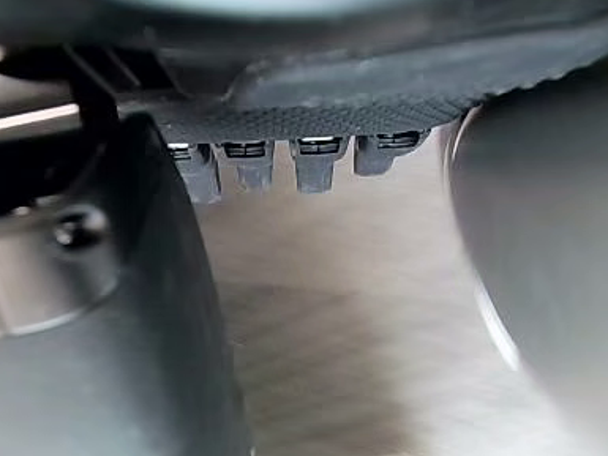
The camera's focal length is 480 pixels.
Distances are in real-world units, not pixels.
Prompt: Determine the distance from point (212, 403) to point (304, 101).
Response: 4.7 cm.

Prompt: Determine the distance from point (409, 398) to point (165, 441).
Response: 80.1 cm.

Prompt: Determine the distance from point (220, 328) to point (79, 57).
Response: 4.4 cm.

